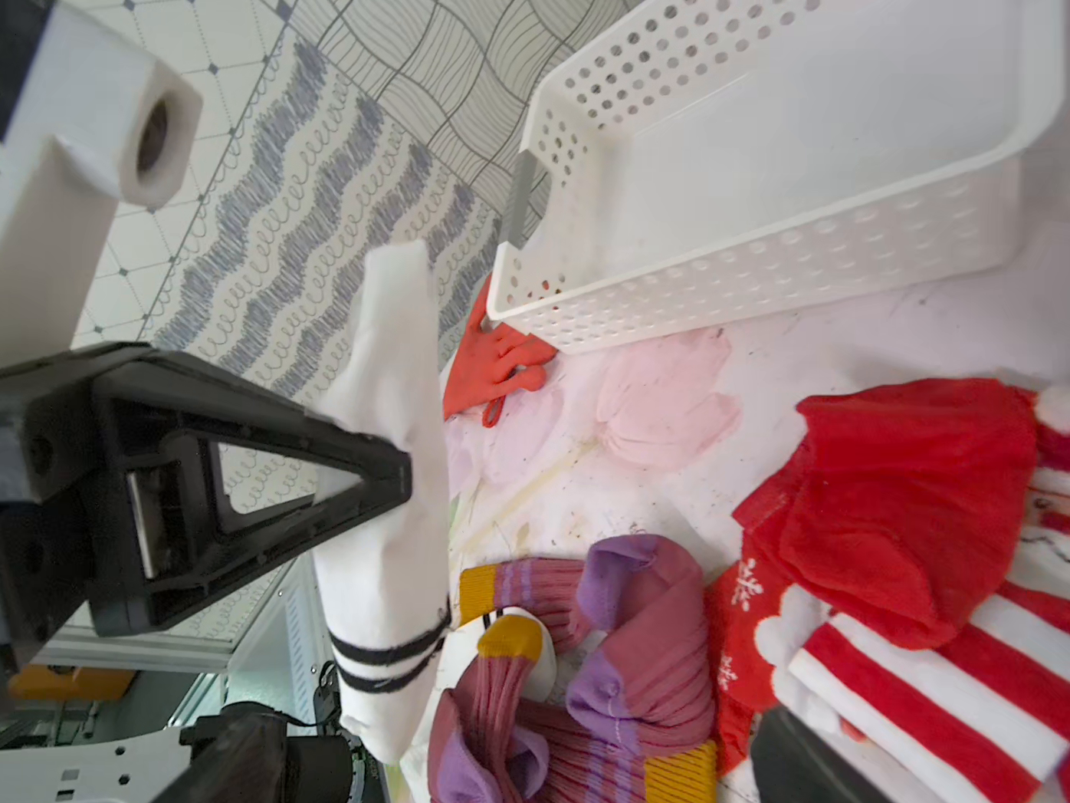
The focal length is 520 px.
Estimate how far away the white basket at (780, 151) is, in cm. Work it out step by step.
Real size ≈ 30.4 cm
Edge pixels: (517, 176), (1018, 176)
Size in pixels = 1018 − 517 = 501 px
Depth = focal length × real size ÷ size in pixels = 520 × 30.4 ÷ 501 = 31.6 cm
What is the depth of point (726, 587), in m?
0.277
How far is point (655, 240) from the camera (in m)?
0.393
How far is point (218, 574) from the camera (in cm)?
14.3
